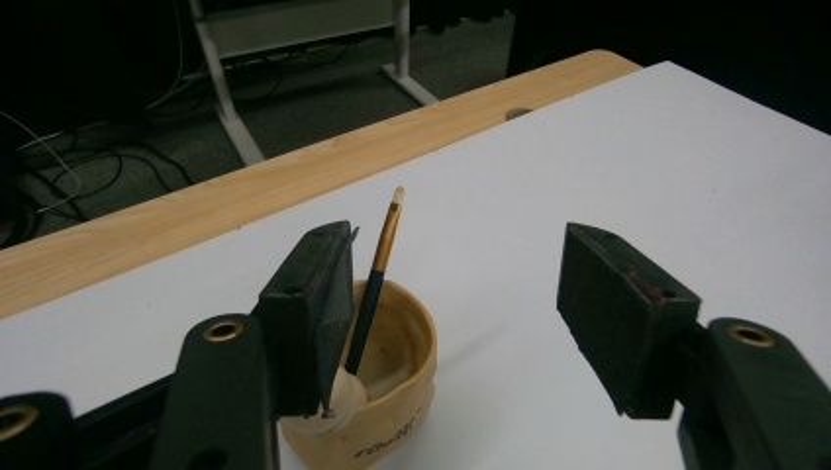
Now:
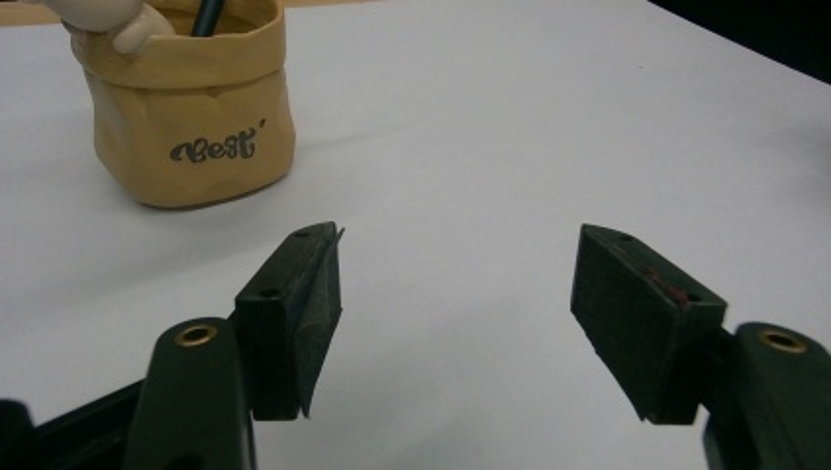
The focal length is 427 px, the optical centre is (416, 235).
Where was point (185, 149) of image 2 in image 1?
[365, 451]
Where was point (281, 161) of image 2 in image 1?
[425, 414]
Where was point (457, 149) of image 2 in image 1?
[562, 350]
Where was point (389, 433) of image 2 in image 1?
out of view
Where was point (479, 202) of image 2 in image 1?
[594, 420]
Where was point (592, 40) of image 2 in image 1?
[660, 155]
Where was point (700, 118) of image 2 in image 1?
[784, 255]
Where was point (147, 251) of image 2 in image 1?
out of view
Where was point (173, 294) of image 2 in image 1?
out of view
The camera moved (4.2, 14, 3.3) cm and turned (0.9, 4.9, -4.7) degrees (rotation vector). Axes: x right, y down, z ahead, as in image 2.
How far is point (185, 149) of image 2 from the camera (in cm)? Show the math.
In image 1: (365, 451)
Lens distortion: small
With the camera's turn undone = (365, 451) rotated by (-0.9, -4.9, 4.7) degrees = (309, 456)
Shift in y = 456 - 149 = 307 px
Pixels from centre = 456 - 235 = 221 px
Depth = (focal length * move down - pixels from centre * move ahead) / shift = (427 * 14 - 221 * 3.3) / 307 = (5978 - 729.3) / 307 = 5248.7 / 307 = 17.1 cm
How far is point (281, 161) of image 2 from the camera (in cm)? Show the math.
In image 1: (425, 414)
Lens distortion: small
With the camera's turn undone = (425, 414) rotated by (-0.9, -4.9, 4.7) degrees = (373, 421)
Shift in y = 421 - 161 = 260 px
Pixels from centre = 421 - 235 = 186 px
Depth = (focal length * move down - pixels from centre * move ahead) / shift = (427 * 14 - 186 * 3.3) / 260 = (5978 - 613.8) / 260 = 5364.2 / 260 = 20.6 cm
